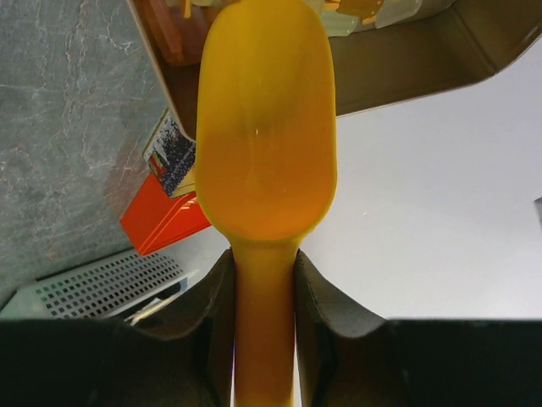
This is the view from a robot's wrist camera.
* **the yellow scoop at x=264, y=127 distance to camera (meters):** 0.125
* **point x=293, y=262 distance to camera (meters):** 0.124
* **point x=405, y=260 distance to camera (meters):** 0.577
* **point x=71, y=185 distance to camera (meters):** 0.318
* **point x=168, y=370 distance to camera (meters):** 0.050
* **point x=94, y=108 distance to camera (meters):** 0.243
